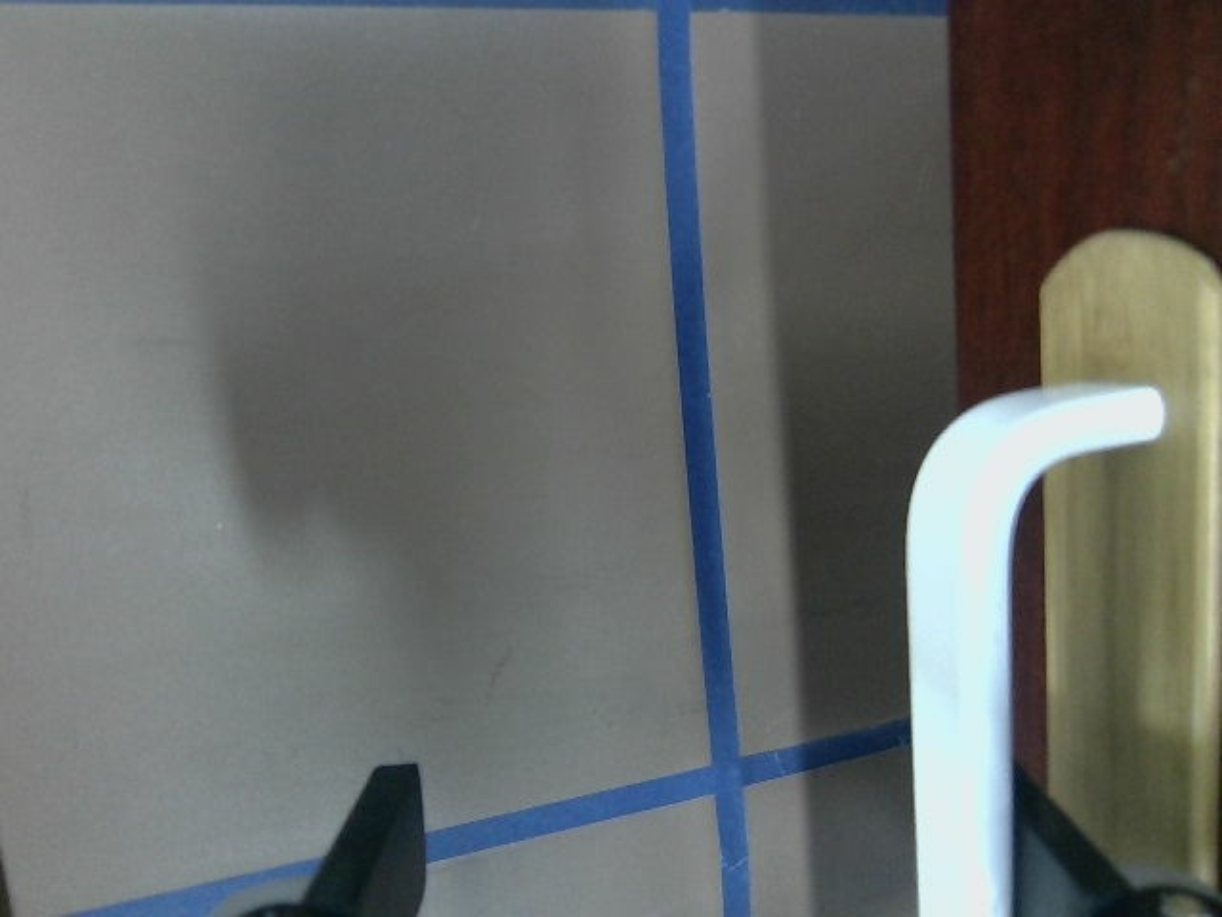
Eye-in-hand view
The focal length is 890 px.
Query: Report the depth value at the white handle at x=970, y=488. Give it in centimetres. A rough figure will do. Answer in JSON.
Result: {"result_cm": 11}
